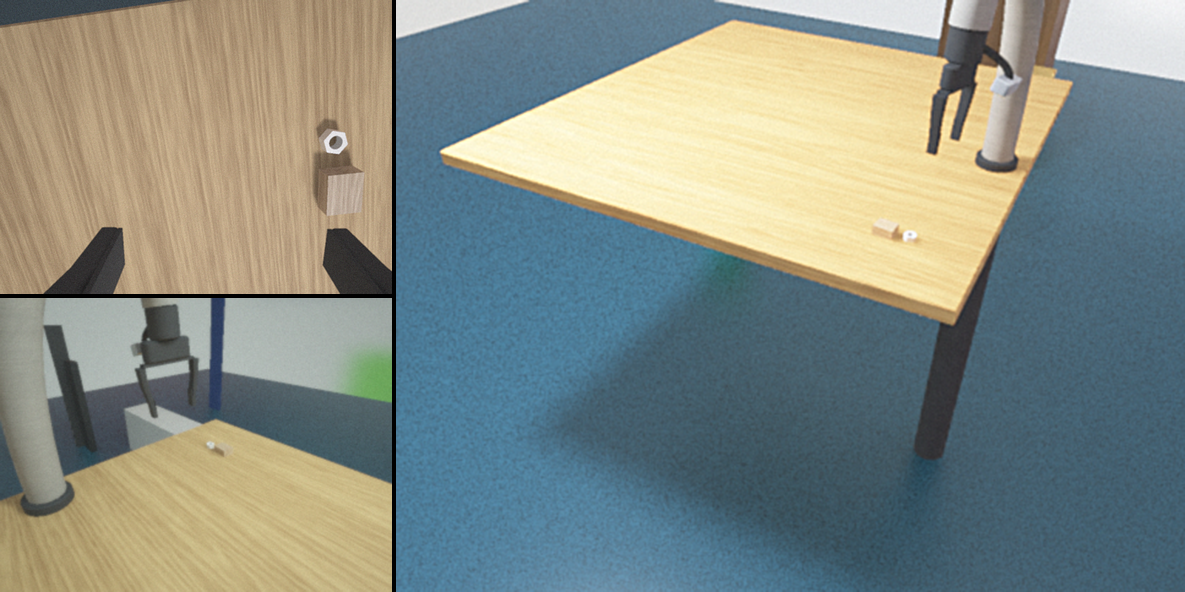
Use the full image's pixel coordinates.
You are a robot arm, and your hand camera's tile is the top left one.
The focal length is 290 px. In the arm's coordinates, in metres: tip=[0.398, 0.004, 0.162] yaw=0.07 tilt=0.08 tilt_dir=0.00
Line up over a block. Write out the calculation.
Block: at (340, 190)
Spot straight below the gripper: (202, 157)
Error right in the image ≈ 0.119 m
Error up in the image ≈ -0.026 m
Image right, in the arm's axes = (cos(yaw), sin(yaw)) = (cos(0.07), sin(0.07)) = (0.998, 0.070)
Image up, in the arm's axes = (-sin(yaw), cos(yaw)) = (-0.070, 0.998)
Move = error right × image right + error up × image up = 0.119 × (0.998, 0.070) + (-0.026) × (-0.070, 0.998) = (0.121, -0.018) m
New position = tip + move = (0.398, 0.004) + (0.121, -0.018) = (0.519, -0.014) m
Distance to move = √(0.121² + (-0.018)²) = 0.122 m
Already lined up (within 0.02 m)? 0.122 ≥ 0.02, so no
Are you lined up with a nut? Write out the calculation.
Nut: at (339, 142)
Spot straight below the gripper: (202, 157)
Error right in the image ≈ 0.120 m
Error up in the image ≈ 0.013 m
Image right, in the arm's axes = (cos(yaw), sin(yaw)) = (cos(0.07), sin(0.07)) = (0.998, 0.070)
Image up, in the arm's axes = (-sin(yaw), cos(yaw)) = (-0.070, 0.998)
Move = error right × image right + error up × image up = 0.120 × (0.998, 0.070) + 0.013 × (-0.070, 0.998) = (0.119, 0.021) m
New position = tip + move = (0.398, 0.004) + (0.119, 0.021) = (0.517, 0.025) m
Distance to move = √(0.119² + 0.021²) = 0.121 m
Lined up (within 0.02 m)? 0.121 ≥ 0.02, so no
